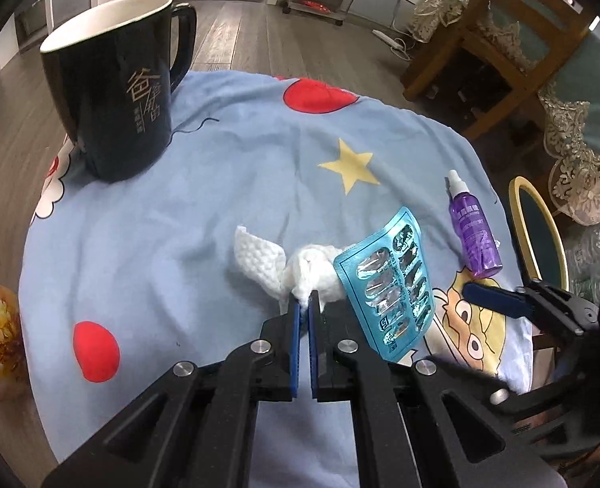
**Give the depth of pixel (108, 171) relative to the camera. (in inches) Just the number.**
4.9

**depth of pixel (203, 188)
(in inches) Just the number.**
6.2

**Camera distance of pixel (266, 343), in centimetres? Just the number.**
8.1

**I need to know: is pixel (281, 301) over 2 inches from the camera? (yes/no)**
Yes

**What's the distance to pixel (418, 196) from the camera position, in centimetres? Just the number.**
20.9

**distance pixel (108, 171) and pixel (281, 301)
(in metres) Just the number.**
0.144

